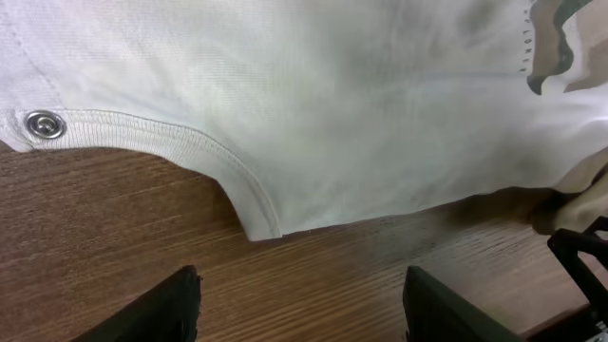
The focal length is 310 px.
Prompt: Could you tell me the side and height adjustment to line the gripper up with the metal snap? (Unit: meters)
Response: left 0.079 metres, up 0.045 metres

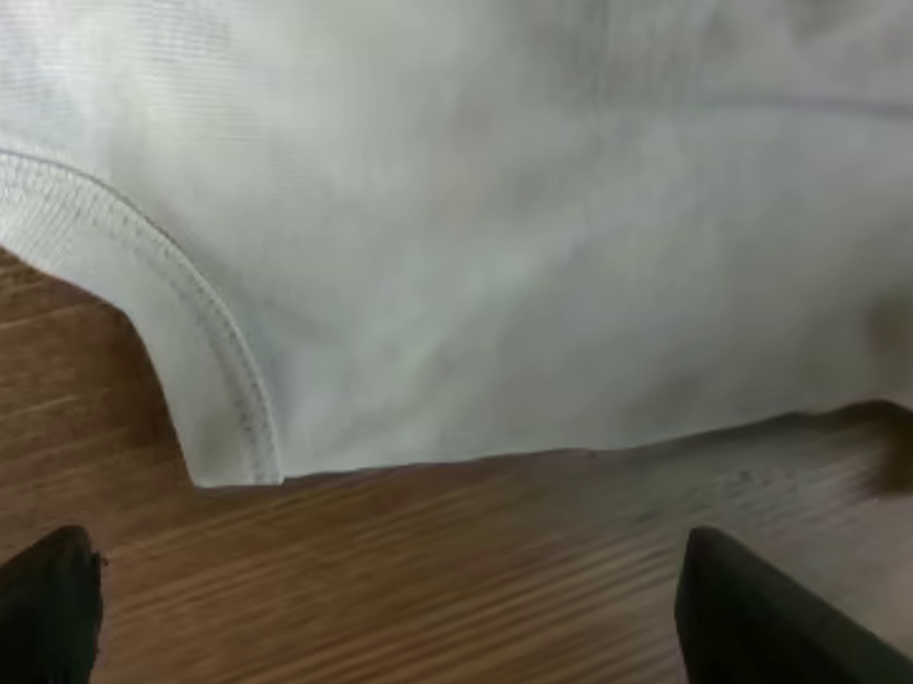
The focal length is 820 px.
Prompt: Could you tell me the side and height adjustment to line the gripper up with the hem at x=194, y=328? (Unit: meters)
Response: left 0.031 metres, up 0.010 metres

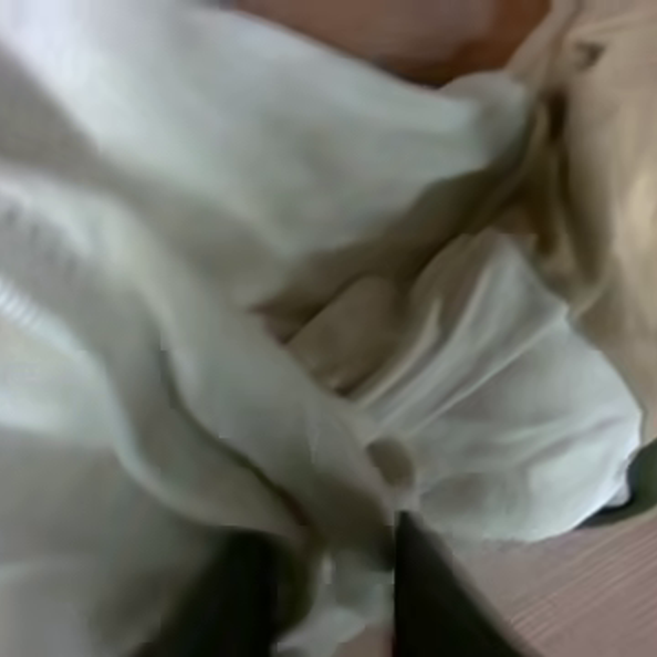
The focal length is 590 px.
Prompt: Could you tell me the side and height adjustment to line the gripper up with the crumpled white-and-tan garment at x=81, y=312? (Unit: meters)
Response: left 0.042 metres, up 0.032 metres

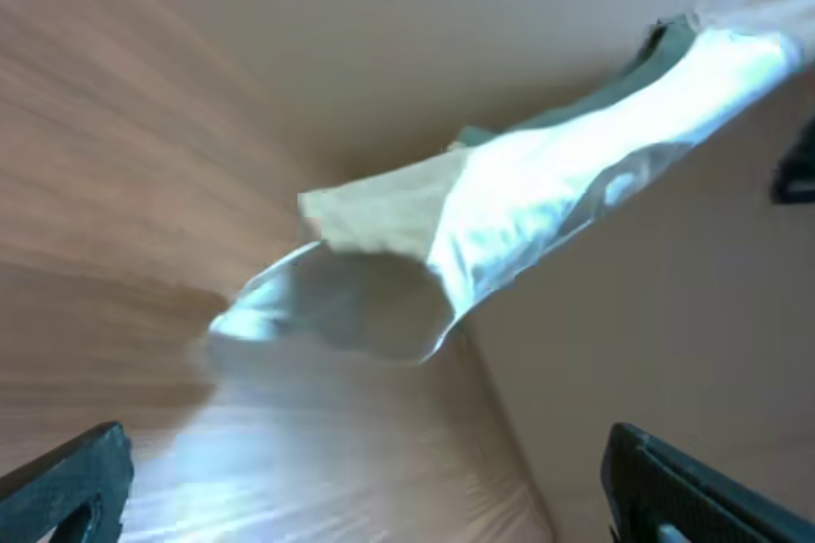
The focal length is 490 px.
Prompt: Could you tell me the side and height adjustment to line the gripper up with the garment at x=536, y=181? (Unit: meters)
Response: right 0.074 metres, up 0.012 metres

